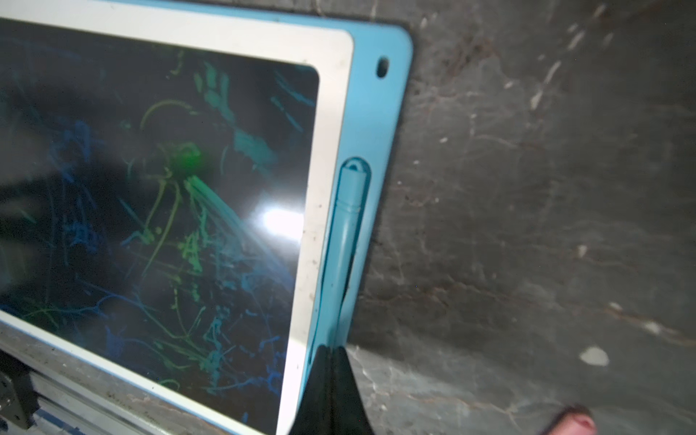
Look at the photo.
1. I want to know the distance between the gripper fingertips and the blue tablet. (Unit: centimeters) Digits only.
9.6
